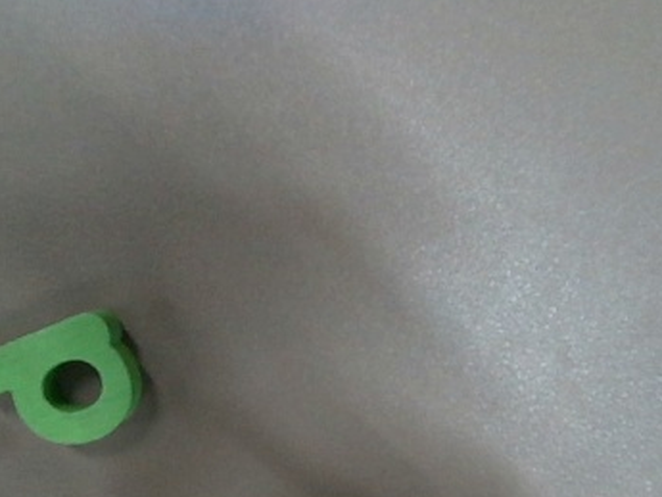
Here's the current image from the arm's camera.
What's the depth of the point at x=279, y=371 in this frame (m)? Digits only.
0.151

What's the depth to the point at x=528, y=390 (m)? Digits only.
0.151

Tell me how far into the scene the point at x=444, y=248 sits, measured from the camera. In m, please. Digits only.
0.151

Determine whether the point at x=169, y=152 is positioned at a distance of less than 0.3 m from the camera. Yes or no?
Yes.

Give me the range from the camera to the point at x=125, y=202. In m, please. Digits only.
0.150

